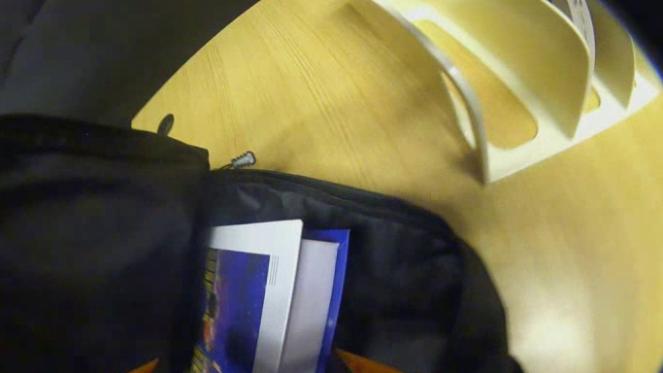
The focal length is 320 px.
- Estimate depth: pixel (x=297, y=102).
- 35.0 cm
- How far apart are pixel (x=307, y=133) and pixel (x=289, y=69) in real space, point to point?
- 11.3 cm
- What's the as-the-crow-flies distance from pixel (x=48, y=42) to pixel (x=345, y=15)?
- 45.8 cm
